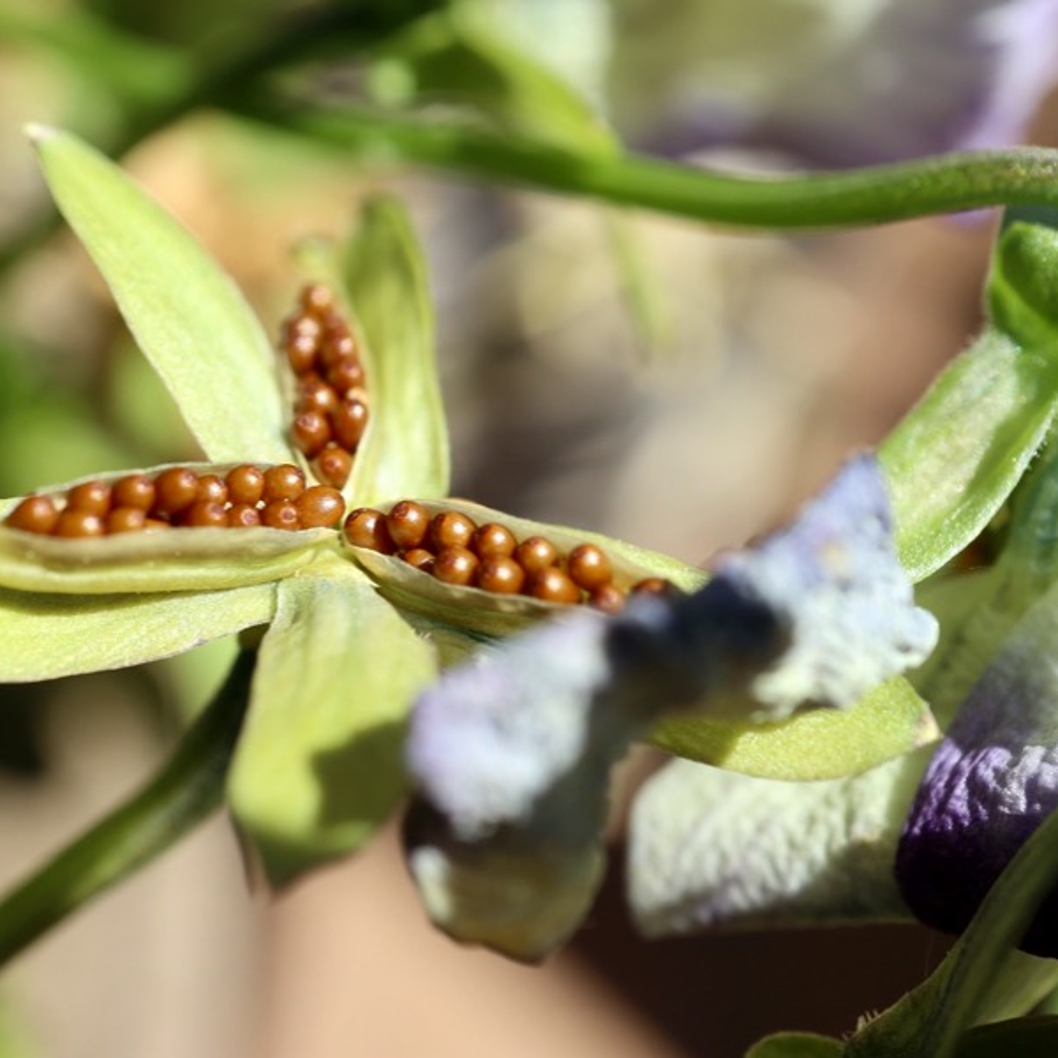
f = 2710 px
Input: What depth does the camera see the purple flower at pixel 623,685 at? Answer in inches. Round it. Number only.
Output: 3
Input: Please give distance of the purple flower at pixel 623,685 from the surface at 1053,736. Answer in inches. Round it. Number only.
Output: 1
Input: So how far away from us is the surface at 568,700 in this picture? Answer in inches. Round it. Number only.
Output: 3
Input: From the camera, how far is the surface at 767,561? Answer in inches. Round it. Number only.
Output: 3
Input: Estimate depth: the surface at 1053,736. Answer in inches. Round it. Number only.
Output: 4
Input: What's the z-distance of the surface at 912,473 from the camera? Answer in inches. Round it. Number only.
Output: 4
